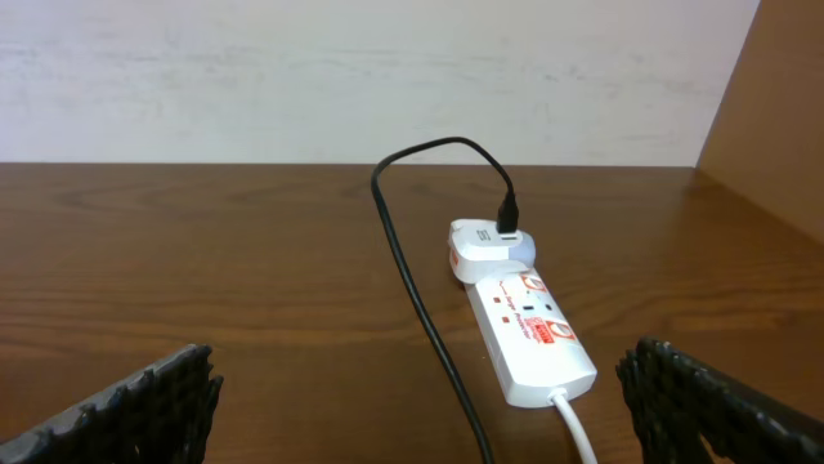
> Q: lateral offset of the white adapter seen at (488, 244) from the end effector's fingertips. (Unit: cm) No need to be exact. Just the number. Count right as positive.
7
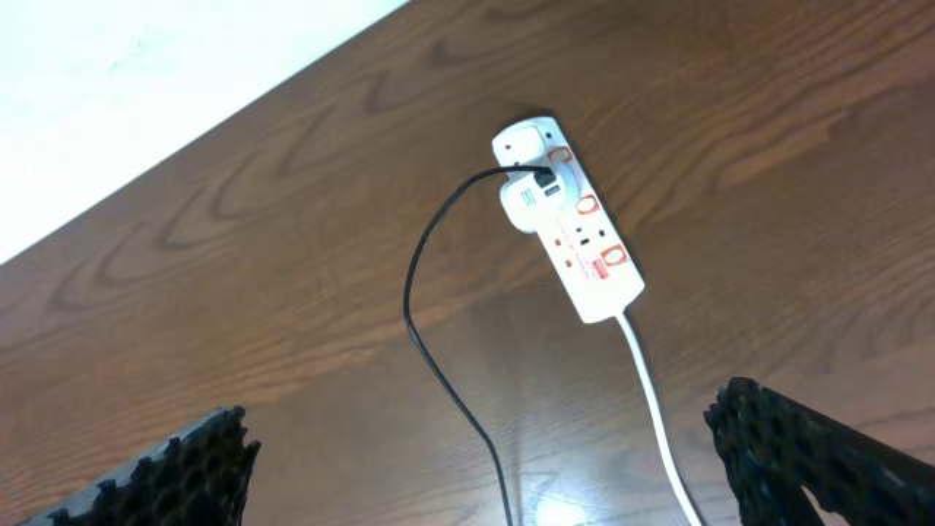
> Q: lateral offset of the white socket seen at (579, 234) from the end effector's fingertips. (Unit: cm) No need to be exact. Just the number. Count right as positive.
11
